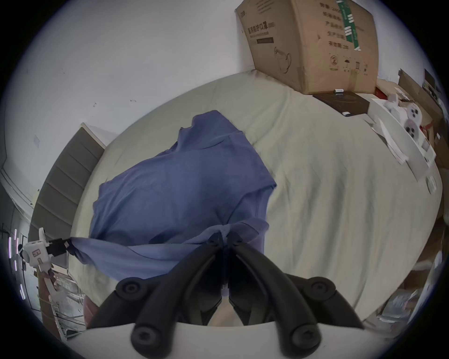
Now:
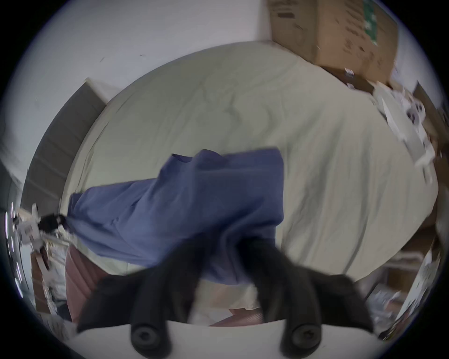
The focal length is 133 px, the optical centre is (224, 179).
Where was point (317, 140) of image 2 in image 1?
[316, 226]
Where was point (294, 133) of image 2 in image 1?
[294, 222]
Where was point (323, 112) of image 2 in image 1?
[323, 182]
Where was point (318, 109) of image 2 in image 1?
[318, 181]
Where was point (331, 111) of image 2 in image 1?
[332, 179]
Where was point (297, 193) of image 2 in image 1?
hidden
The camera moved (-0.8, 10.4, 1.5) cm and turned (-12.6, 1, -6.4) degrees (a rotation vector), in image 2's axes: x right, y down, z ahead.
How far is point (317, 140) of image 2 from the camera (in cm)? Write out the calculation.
Same point in image 1: (316, 226)
Lens distortion: too large to triangulate
Estimated depth ≈ 15.9 cm
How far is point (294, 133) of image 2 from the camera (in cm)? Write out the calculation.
Same point in image 1: (294, 222)
Lens distortion: too large to triangulate
Estimated depth ≈ 17.2 cm
